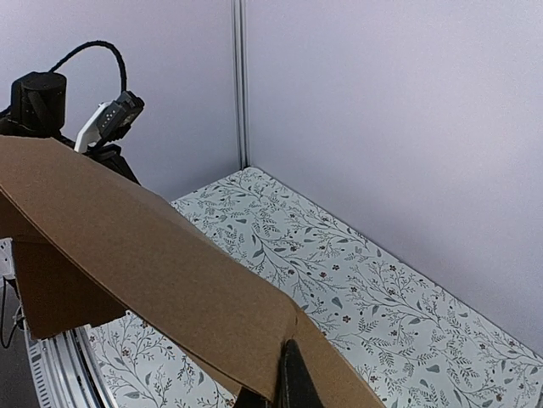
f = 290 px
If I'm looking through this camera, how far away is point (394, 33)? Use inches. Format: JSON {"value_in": 18.3}
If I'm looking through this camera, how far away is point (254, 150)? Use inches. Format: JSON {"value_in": 39.8}
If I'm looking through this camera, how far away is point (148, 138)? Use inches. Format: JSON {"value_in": 30.8}
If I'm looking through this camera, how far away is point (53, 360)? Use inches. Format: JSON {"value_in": 16.9}
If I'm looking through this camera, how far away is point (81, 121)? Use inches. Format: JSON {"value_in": 24.2}
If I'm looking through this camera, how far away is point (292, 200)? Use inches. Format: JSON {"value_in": 34.6}
